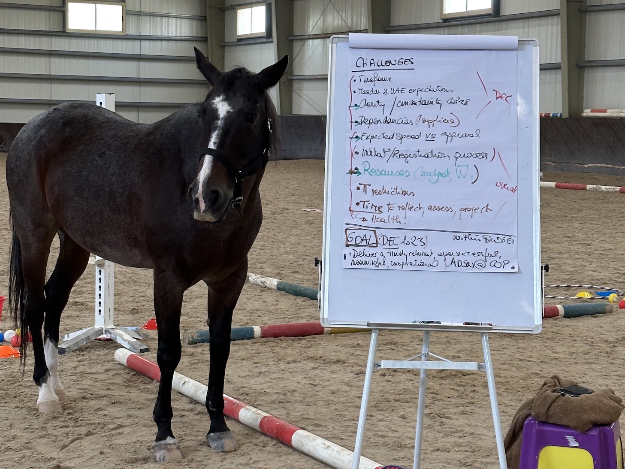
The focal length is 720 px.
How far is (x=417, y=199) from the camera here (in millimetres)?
2543

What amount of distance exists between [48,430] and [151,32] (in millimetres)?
20236

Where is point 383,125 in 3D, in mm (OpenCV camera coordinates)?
(253, -391, 2569)

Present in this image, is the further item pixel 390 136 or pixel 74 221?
pixel 74 221

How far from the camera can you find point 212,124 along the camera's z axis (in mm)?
2771

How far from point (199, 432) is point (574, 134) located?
41.6 feet

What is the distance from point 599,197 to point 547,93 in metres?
3.64

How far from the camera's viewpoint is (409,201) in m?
2.54

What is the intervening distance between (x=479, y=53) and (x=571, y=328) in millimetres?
3008

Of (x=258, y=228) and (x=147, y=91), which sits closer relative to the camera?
(x=258, y=228)

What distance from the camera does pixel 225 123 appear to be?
2.75 metres

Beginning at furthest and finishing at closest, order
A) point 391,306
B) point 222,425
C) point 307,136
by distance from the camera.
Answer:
point 307,136 > point 222,425 > point 391,306

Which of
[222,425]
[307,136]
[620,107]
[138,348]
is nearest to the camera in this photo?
[222,425]

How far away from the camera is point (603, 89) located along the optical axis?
14.1 metres

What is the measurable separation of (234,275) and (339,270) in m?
0.82

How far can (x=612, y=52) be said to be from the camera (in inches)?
544

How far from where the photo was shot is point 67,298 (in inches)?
153

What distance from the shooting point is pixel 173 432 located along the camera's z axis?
327 centimetres

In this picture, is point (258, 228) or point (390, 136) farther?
point (258, 228)

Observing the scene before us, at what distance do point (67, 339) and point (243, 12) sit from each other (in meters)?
18.8

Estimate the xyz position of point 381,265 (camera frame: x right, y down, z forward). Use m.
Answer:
(0.24, 0.11, 2.53)

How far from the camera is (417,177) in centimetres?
255

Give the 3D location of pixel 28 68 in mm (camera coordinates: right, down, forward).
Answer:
(-8040, -4700, 20261)
